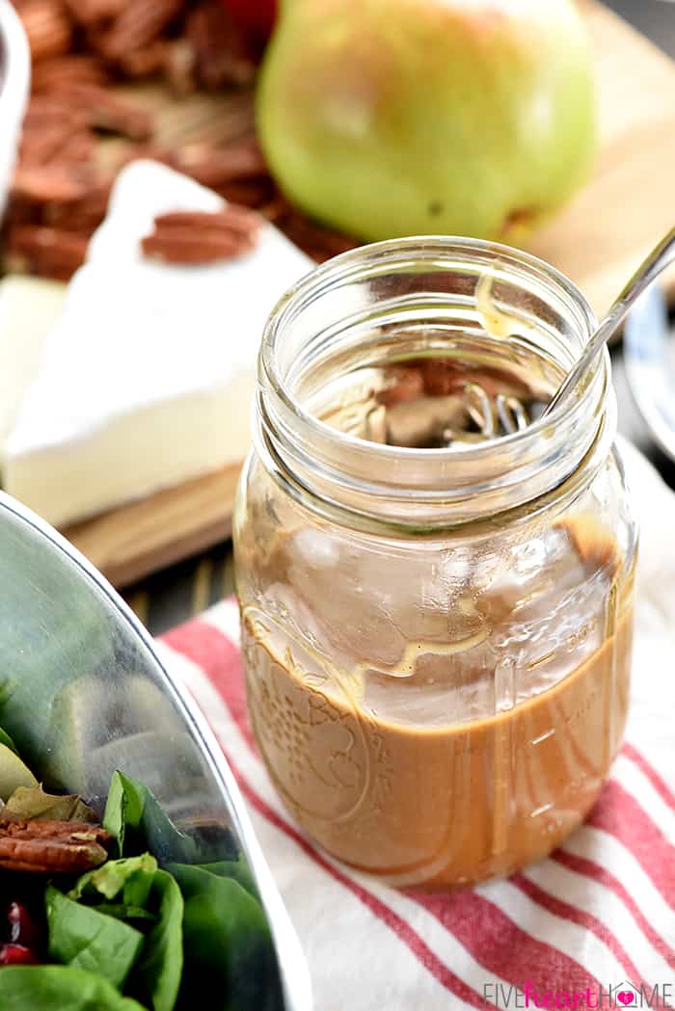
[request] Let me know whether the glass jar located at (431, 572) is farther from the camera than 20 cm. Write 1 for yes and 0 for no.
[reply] 1
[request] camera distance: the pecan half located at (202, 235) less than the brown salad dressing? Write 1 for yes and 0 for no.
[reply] 0
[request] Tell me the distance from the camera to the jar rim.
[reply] In this image, the depth of the jar rim is roughly 40.8 cm.
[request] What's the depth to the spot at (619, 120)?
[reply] The distance from the camera to the spot at (619, 120) comes out to 65.9 cm.
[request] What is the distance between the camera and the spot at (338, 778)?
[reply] The estimated depth of the spot at (338, 778) from the camera is 41.4 cm.
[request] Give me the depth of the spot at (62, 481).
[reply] The spot at (62, 481) lies at roughly 54.5 cm from the camera.
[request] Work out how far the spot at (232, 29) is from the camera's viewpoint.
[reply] The distance between the lens and the spot at (232, 29) is 68.0 cm.
